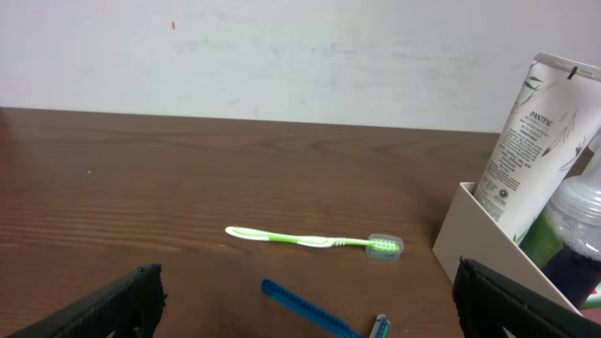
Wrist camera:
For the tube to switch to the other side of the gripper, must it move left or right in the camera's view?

left

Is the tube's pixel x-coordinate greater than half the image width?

yes

